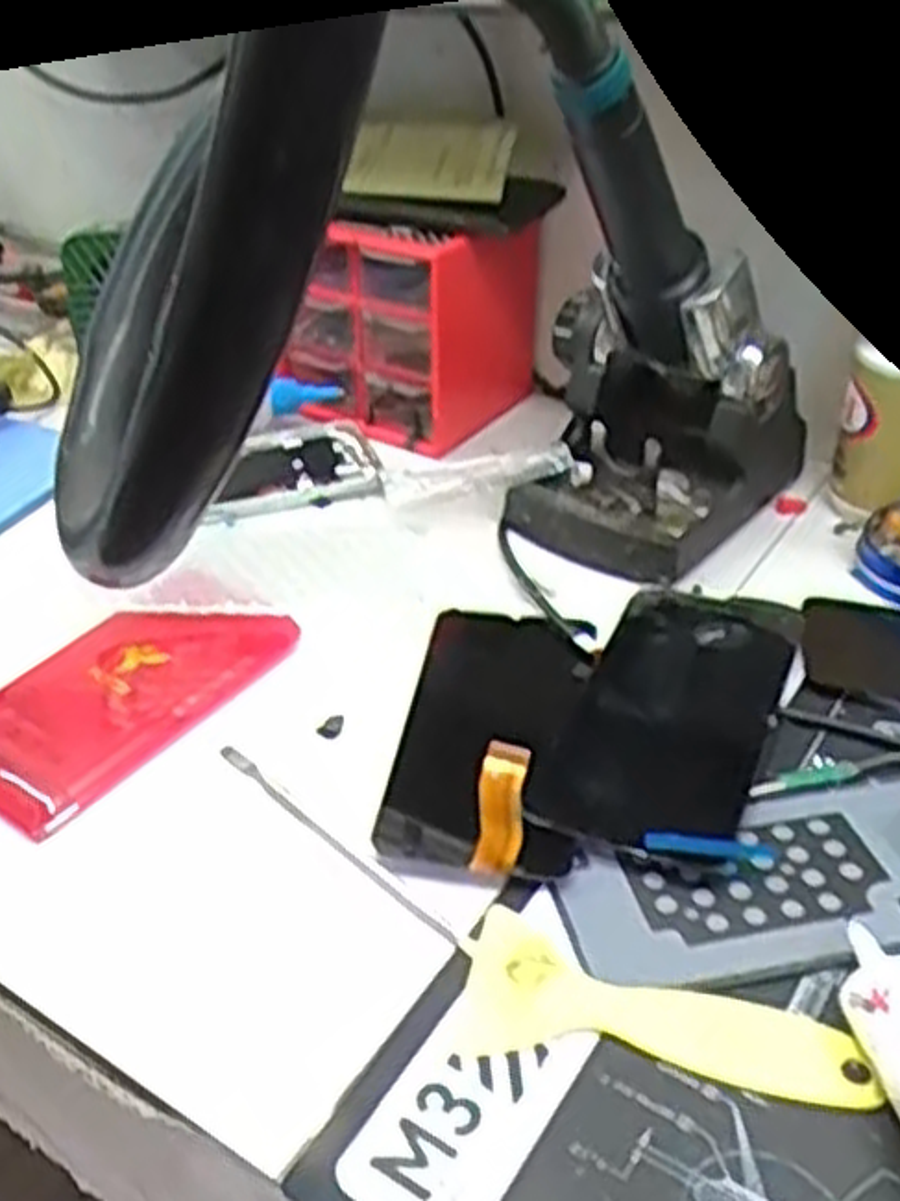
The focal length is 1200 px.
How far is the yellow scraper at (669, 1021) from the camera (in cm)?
37.0
